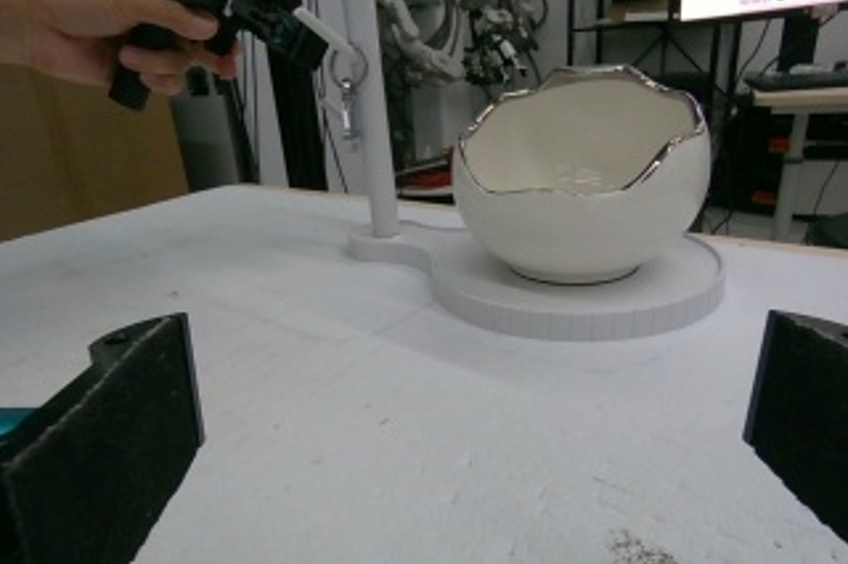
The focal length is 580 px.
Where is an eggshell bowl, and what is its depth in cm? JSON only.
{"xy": [584, 157], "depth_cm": 34.8}
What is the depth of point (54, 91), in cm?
173.5
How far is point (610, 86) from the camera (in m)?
0.319
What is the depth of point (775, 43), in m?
2.534
